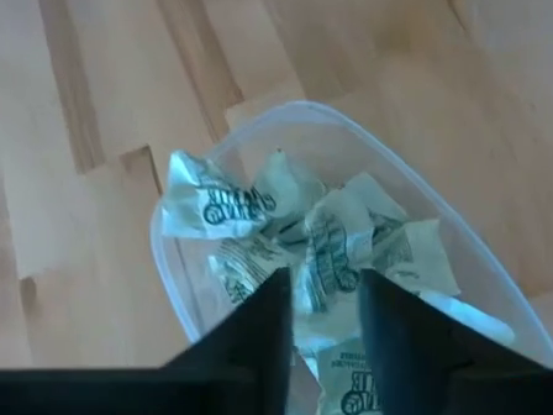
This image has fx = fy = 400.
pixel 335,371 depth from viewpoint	0.124 metres
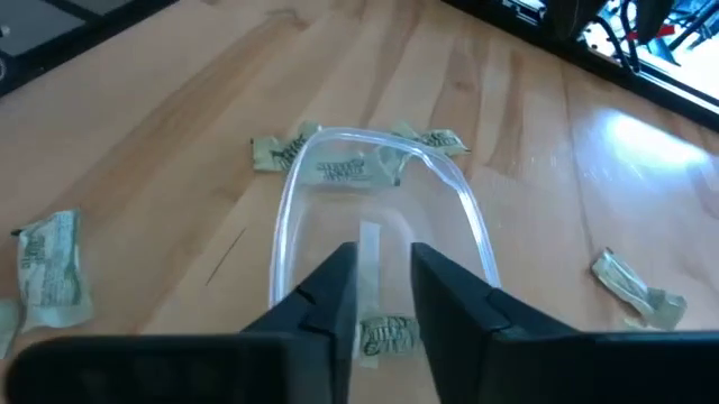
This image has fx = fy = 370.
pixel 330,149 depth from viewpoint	0.246 metres
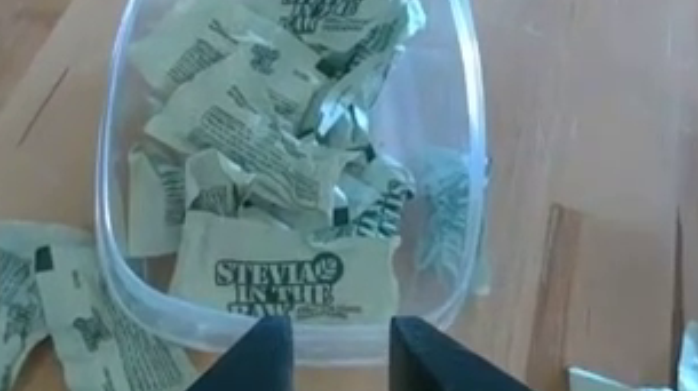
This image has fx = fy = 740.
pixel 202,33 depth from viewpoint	0.197 metres
